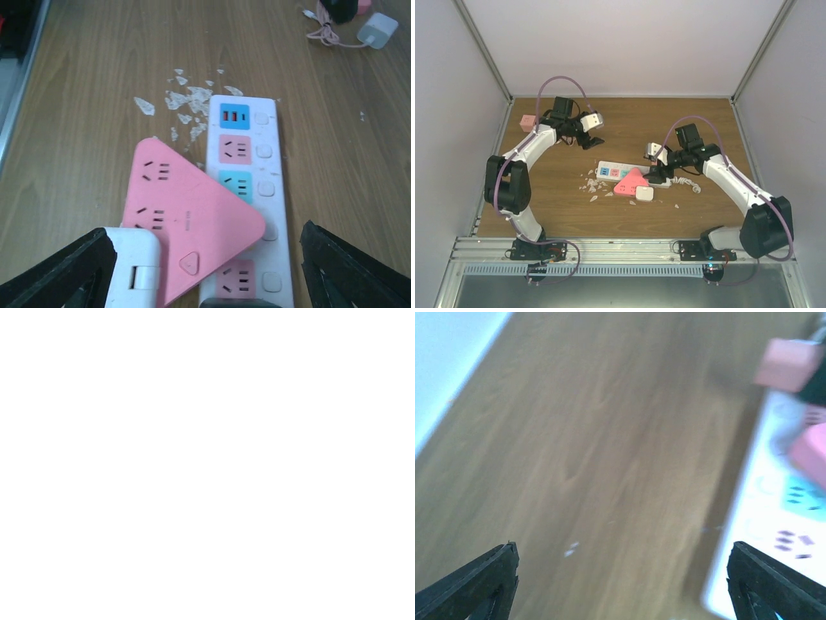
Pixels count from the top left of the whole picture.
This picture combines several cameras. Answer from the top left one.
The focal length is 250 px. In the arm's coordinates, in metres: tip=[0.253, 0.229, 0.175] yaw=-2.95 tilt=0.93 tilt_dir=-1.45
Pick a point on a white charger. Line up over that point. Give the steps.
White charger: pixel (379, 29)
Where the gripper would land: (196, 261)
Error right in the image ≈ 0.276 m
Error up in the image ≈ 0.325 m
Image right, in the arm's axes = (cos(yaw), sin(yaw)) = (cos(-2.95), sin(-2.95)) = (-0.982, -0.190)
Image up, in the arm's axes = (-sin(yaw), cos(yaw)) = (0.190, -0.982)
Move = error right × image right + error up × image up = 0.276 × (-0.982, -0.190) + 0.325 × (0.190, -0.982) = (-0.209, -0.372) m
New position = tip + move = (0.253, 0.229) + (-0.209, -0.372) = (0.044, -0.143) m
Distance to move = √((-0.209)² + (-0.372)²) = 0.427 m
Lined up to begin with (within 0.02 m)? 0.427 ≥ 0.02, so no
